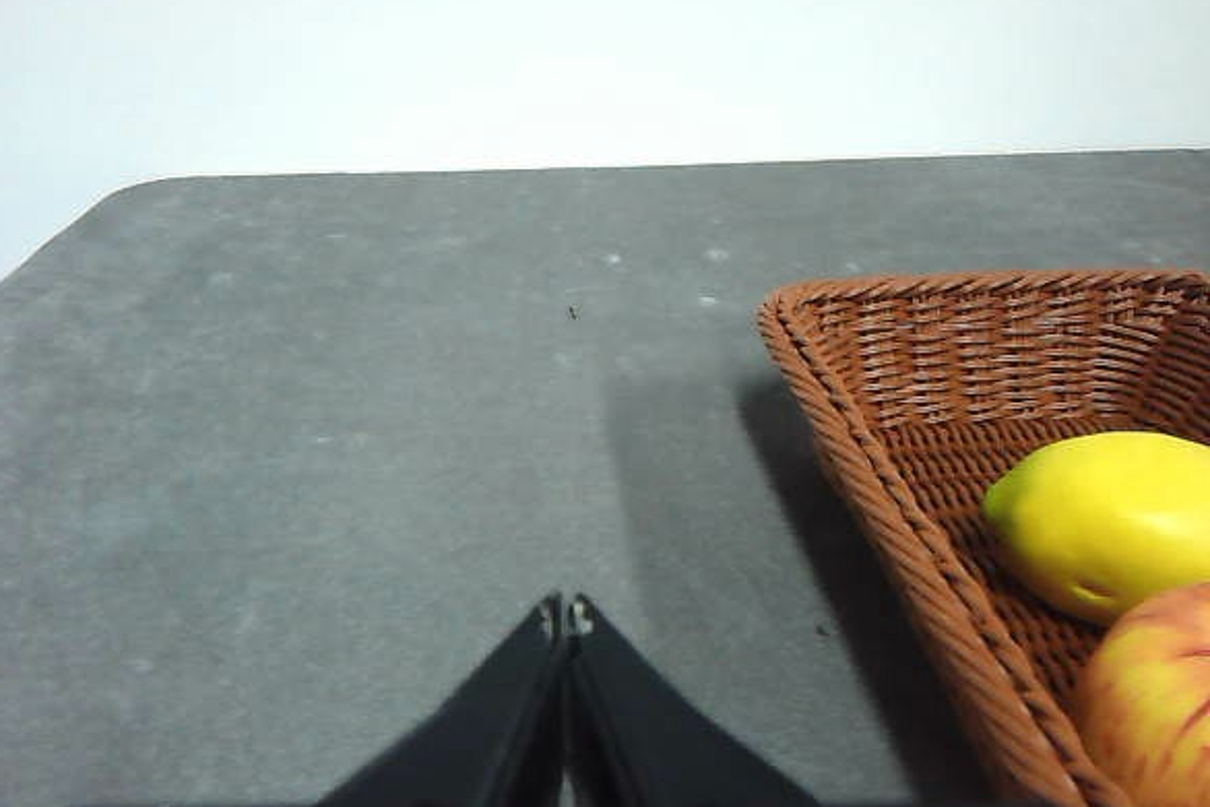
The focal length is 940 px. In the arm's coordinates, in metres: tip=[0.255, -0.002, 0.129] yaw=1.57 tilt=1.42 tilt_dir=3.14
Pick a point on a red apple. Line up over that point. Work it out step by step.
Red apple: pixel (1142, 688)
Where the gripper would land: below the image
Gap right in the image ≈ 0.115 m
Gap up in the image ≈ 0.037 m
Image right, in the arm's axes = (cos(yaw), sin(yaw)) = (cos(1.57), sin(1.57)) = (0.001, 1.000)
Image up, in the arm's axes = (-sin(yaw), cos(yaw)) = (-1.000, 0.001)
Move = gap right × image right + gap up × image up = 0.115 × (0.001, 1.000) + 0.037 × (-1.000, 0.001) = (-0.037, 0.115) m
New position = tip + move = (0.255, -0.002) + (-0.037, 0.115) = (0.218, 0.113) m
Length of the move = √((-0.037)² + 0.115²) = 0.121 m
Lined up already (within 0.02 m)? 0.121 ≥ 0.02, so no
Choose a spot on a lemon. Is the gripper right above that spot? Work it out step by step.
Lemon: pixel (1101, 517)
Where the gripper would land: below the image
Gap right in the image ≈ 0.151 m
Gap up in the image ≈ 0.117 m
Image right, in the arm's axes = (cos(yaw), sin(yaw)) = (cos(1.57), sin(1.57)) = (0.001, 1.000)
Image up, in the arm's axes = (-sin(yaw), cos(yaw)) = (-1.000, 0.001)
Move = gap right × image right + gap up × image up = 0.151 × (0.001, 1.000) + 0.117 × (-1.000, 0.001) = (-0.117, 0.151) m
New position = tip + move = (0.255, -0.002) + (-0.117, 0.151) = (0.138, 0.149) m
Length of the move = √((-0.117)² + 0.151²) = 0.191 m
Lined up (within 0.02 m)? 0.191 ≥ 0.02, so no
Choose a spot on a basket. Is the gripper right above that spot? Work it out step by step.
Basket: pixel (928, 382)
Where the gripper would land: below the image
Gap right in the image ≈ 0.153 m
Gap up in the image ≈ 0.253 m
Image right, in the arm's axes = (cos(yaw), sin(yaw)) = (cos(1.57), sin(1.57)) = (0.001, 1.000)
Image up, in the arm's axes = (-sin(yaw), cos(yaw)) = (-1.000, 0.001)
Move = gap right × image right + gap up × image up = 0.153 × (0.001, 1.000) + 0.253 × (-1.000, 0.001) = (-0.253, 0.153) m
New position = tip + move = (0.255, -0.002) + (-0.253, 0.153) = (0.002, 0.151) m
Length of the move = √((-0.253)² + 0.153²) = 0.296 m
Lined up (within 0.02 m)? 0.296 ≥ 0.02, so no
